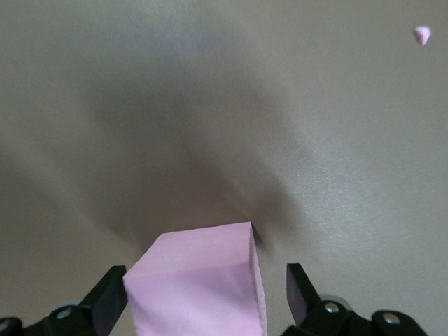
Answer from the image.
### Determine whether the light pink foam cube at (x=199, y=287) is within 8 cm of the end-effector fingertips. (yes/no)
yes

